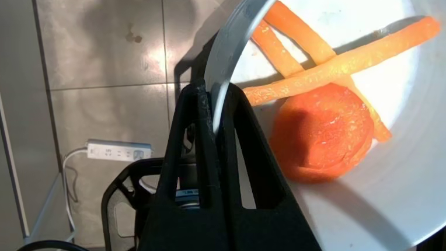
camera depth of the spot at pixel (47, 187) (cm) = 103.4
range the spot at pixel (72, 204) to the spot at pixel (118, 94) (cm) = 45.3
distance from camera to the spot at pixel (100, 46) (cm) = 113.3
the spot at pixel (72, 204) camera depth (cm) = 132.1
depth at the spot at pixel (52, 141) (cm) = 108.9
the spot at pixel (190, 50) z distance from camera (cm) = 118.6
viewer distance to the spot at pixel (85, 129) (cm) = 122.2
